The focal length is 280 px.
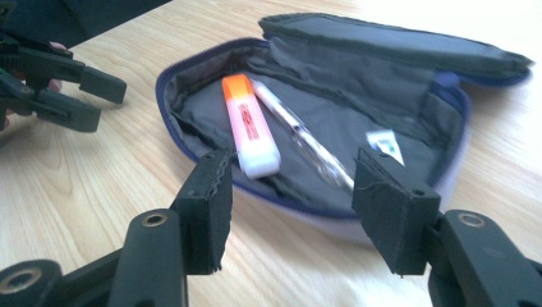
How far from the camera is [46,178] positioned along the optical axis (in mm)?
233

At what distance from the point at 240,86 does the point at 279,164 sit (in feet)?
0.31

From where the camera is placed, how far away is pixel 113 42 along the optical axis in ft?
1.32

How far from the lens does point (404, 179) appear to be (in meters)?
0.08

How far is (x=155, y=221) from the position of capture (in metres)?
0.07

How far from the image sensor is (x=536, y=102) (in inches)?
7.89

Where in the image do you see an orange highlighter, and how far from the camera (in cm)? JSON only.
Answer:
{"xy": [249, 128], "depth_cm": 18.9}

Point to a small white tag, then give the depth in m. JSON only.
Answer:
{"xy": [384, 141], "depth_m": 0.176}

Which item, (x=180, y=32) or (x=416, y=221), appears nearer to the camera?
(x=416, y=221)

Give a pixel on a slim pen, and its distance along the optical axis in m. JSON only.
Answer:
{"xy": [301, 137], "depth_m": 0.197}

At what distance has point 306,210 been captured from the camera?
13.1cm

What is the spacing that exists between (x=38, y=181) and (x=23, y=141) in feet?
0.25

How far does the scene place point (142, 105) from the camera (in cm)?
28.2

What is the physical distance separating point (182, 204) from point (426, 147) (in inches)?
6.62

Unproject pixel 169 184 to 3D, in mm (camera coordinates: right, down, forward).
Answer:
(-75, 24, 206)

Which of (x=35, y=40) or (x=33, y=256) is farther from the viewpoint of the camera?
(x=35, y=40)

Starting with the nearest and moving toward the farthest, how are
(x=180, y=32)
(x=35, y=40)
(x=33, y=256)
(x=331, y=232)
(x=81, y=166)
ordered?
(x=331, y=232), (x=33, y=256), (x=81, y=166), (x=35, y=40), (x=180, y=32)

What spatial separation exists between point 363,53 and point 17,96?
0.838 feet

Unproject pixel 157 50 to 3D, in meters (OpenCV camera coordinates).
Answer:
(-0.147, -0.133, 0.360)

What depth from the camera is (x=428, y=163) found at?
17.2cm
